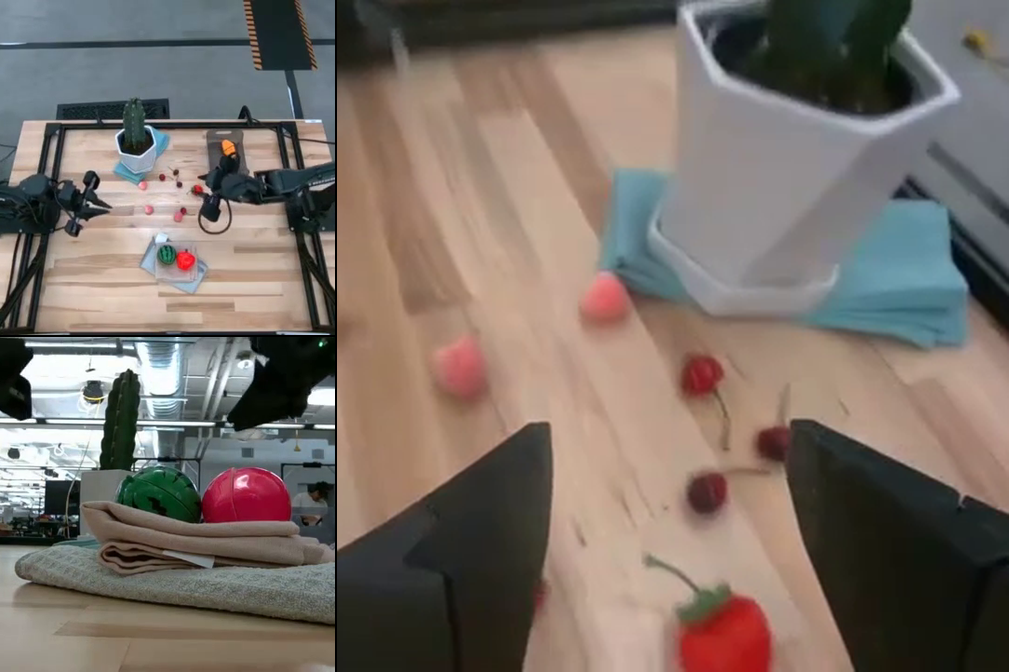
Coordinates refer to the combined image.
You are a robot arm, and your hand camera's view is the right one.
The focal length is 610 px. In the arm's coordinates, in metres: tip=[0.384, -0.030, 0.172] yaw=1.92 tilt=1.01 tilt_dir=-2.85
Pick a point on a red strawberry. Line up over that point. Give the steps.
Red strawberry: at (724, 631)
Spot straight below the gripper: (591, 649)
Gap right in the image: about 0.051 m
Gap up in the image: about 0.003 m
Image right, in the arm's axes = (cos(yaw), sin(yaw)) = (cos(1.92), sin(1.92)) = (-0.342, 0.940)
Image up, in the arm's axes = (-sin(yaw), cos(yaw)) = (-0.940, -0.342)
Move = gap right * image right + gap up * image up = 0.051 * (-0.342, 0.940) + 0.003 * (-0.940, -0.342) = (-0.020, 0.047) m
Goal = tip + move = (0.384, -0.030) + (-0.020, 0.047) = (0.364, 0.017) m
Distance to move = sqrt((-0.020)^2 + 0.047^2) = 0.051 m
Lined up before moving (within 0.02 m)? 0.051 >= 0.02, so no
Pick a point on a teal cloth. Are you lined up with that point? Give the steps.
Teal cloth: at (910, 271)
Spot straight below the gripper: (591, 649)
Gap right in the image: about 0.194 m
Gap up in the image: about 0.217 m
Image right, in the arm's axes = (cos(yaw), sin(yaw)) = (cos(1.92), sin(1.92)) = (-0.342, 0.940)
Image up, in the arm's axes = (-sin(yaw), cos(yaw)) = (-0.940, -0.342)
Move = gap right * image right + gap up * image up = 0.194 * (-0.342, 0.940) + 0.217 * (-0.940, -0.342) = (-0.270, 0.108) m
Goal = tip + move = (0.384, -0.030) + (-0.270, 0.108) = (0.114, 0.078) m
Distance to move = sqrt((-0.270)^2 + 0.108^2) = 0.291 m
Lined up (within 0.02 m)? 0.291 >= 0.02, so no
